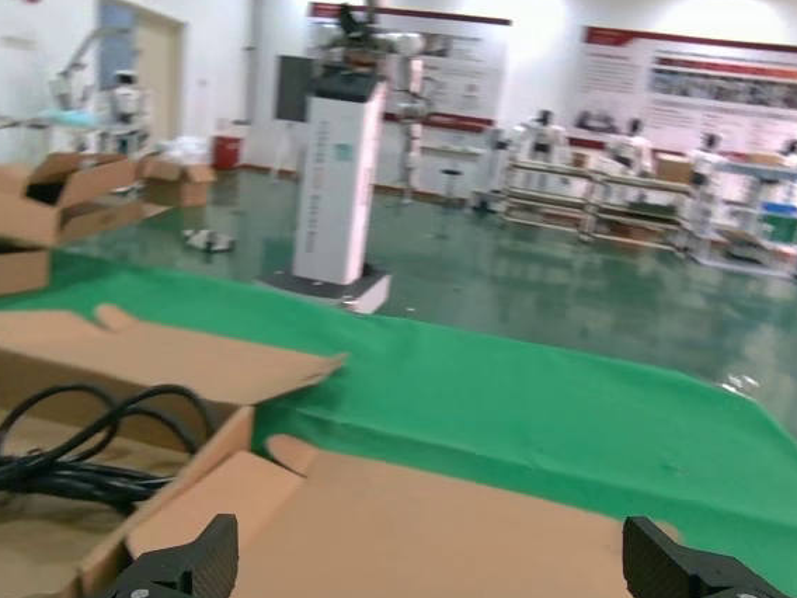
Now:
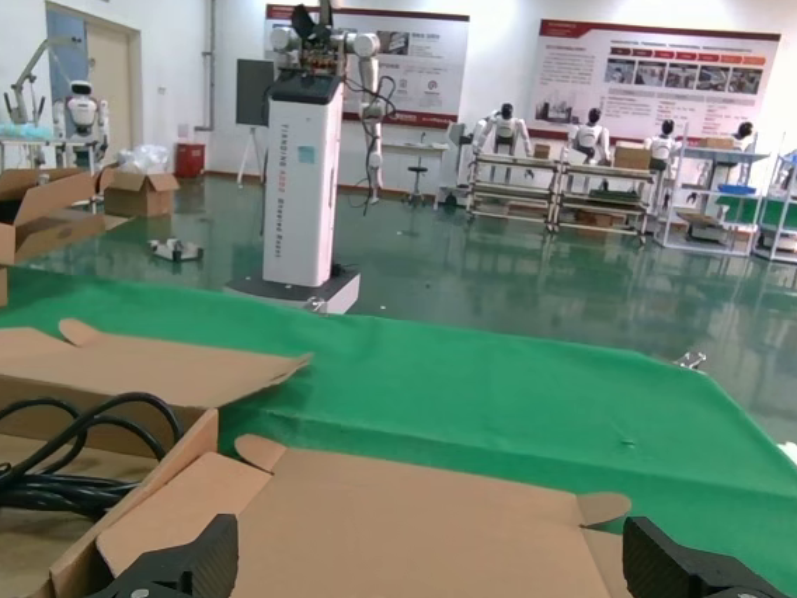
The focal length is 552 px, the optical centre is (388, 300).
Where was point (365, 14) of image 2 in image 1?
[408, 15]
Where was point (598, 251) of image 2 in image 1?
[632, 265]
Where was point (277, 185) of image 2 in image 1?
[311, 182]
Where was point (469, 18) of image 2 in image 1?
[512, 23]
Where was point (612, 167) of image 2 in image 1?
[651, 179]
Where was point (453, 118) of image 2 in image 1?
[491, 123]
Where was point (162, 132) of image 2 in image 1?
[201, 124]
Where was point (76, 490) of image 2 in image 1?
[107, 481]
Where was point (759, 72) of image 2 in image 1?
out of view
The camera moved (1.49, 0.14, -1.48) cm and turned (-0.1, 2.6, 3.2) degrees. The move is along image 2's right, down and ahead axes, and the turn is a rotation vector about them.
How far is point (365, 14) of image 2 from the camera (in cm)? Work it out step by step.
Match in image 1: (408, 15)
Lens distortion: small
Without the rotation = (408, 15) rotated by (0.1, -2.6, -3.2) degrees = (367, 14)
Disparity in x = 367 - 365 = 2 px, too small to triangulate
Estimated depth ≈ 622.3 cm
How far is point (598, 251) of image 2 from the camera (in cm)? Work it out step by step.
Match in image 1: (632, 265)
Lens distortion: small
Without the rotation = (632, 265) rotated by (0.1, -2.6, -3.2) degrees = (600, 252)
Disparity in x = 600 - 598 = 2 px, too small to triangulate
Estimated depth ≈ 534.5 cm
